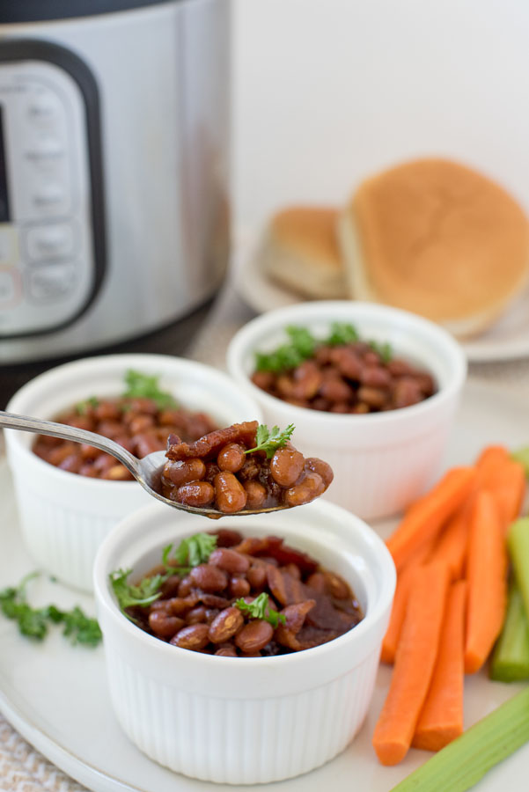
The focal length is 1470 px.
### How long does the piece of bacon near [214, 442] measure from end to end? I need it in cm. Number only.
2.7

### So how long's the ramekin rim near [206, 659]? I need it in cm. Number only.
8.6

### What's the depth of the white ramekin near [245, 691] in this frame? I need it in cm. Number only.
40.0

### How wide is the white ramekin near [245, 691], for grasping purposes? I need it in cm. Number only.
8.3

